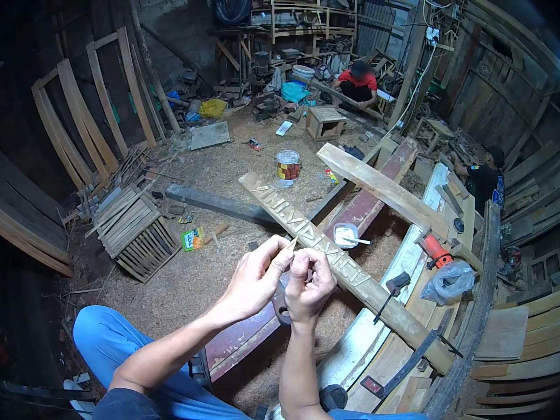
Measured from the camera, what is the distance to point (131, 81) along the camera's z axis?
1466mm

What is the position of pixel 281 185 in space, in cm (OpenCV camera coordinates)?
(1.5, -18.8, 166.3)

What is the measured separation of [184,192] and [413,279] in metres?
1.589

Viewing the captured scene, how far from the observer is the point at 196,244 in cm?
138.7

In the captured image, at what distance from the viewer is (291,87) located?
2.483 metres

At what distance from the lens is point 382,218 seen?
4.907 feet

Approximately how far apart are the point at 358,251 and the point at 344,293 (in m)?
0.337

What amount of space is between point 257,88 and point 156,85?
105.2 centimetres

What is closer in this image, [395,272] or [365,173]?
[395,272]

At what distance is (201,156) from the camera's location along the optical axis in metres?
1.904

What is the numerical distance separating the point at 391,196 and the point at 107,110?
8.827ft

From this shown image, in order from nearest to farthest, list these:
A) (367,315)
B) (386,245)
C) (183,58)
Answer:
(367,315) < (386,245) < (183,58)

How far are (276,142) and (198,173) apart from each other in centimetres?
81.1

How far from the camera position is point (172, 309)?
1.129 meters

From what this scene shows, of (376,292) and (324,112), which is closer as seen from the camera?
(376,292)

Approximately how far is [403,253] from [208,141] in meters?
1.906

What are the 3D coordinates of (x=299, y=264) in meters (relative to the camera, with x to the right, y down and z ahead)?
(0.026, 0.072, 0.276)

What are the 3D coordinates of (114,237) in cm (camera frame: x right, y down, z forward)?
(-96.6, 15.2, 97.7)

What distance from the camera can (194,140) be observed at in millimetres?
1995

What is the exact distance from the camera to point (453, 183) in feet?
3.336

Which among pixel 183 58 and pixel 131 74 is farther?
pixel 183 58

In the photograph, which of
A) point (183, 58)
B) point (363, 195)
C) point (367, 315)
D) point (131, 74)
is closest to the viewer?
point (367, 315)

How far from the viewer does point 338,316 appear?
995mm
